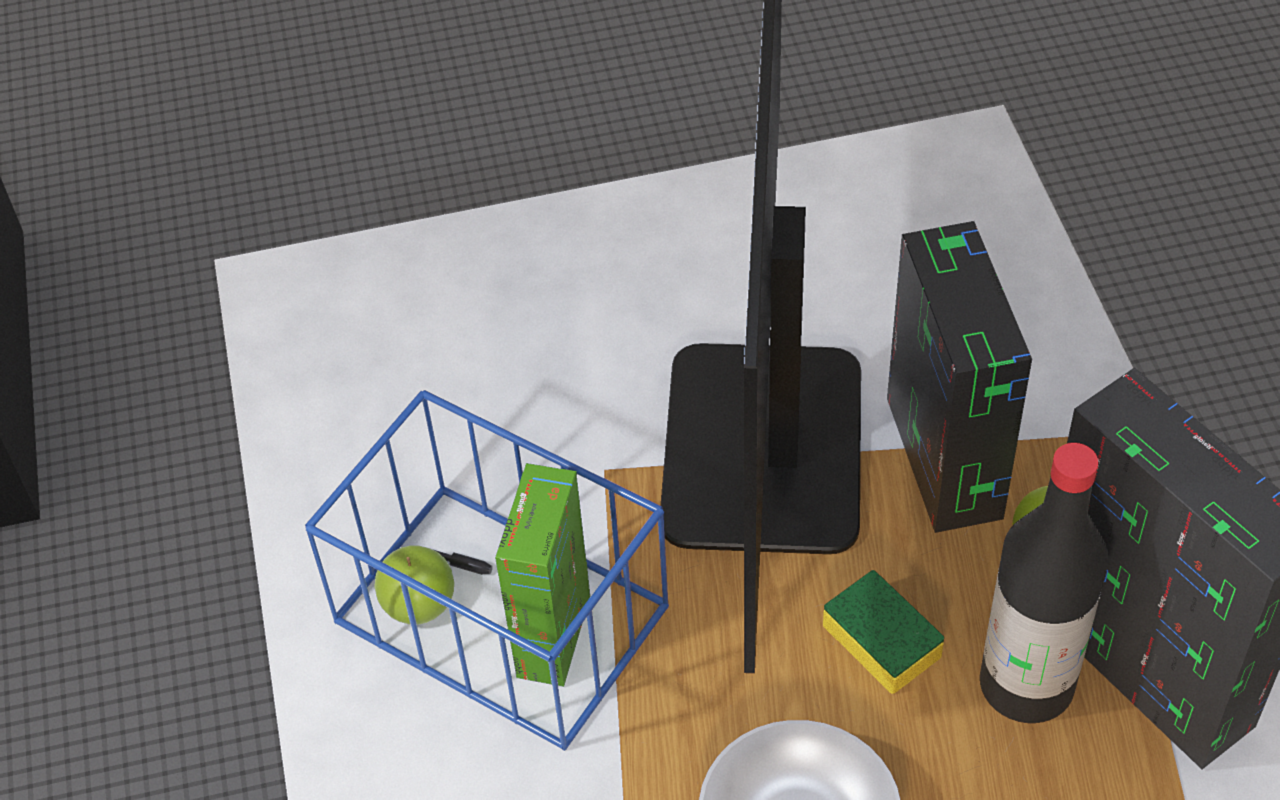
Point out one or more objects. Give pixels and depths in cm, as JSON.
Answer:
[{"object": "bottle", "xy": [1046, 597], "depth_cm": 145.6}, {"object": "monitor", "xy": [713, 401], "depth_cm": 179.7}]

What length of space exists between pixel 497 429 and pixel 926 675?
397mm

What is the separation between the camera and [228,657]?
2449 mm

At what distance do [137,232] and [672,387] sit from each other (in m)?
1.328

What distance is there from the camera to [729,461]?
5.763 feet

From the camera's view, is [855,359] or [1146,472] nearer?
[1146,472]

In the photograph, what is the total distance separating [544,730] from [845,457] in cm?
36.2

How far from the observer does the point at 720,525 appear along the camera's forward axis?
5.630 feet

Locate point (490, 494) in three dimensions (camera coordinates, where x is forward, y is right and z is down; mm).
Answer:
(1759, -130, 82)

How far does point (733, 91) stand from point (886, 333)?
48.39 inches

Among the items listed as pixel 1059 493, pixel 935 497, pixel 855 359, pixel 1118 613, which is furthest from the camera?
pixel 855 359

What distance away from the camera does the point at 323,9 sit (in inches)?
124.42

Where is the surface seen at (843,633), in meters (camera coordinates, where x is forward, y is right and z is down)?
(1.634, 0.164, 0.188)

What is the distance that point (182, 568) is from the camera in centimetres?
253.1

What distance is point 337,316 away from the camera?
1.891 metres

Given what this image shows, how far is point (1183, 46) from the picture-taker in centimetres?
303.0

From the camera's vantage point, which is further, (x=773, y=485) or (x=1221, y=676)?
(x=773, y=485)

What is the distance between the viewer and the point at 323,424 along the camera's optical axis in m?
1.814
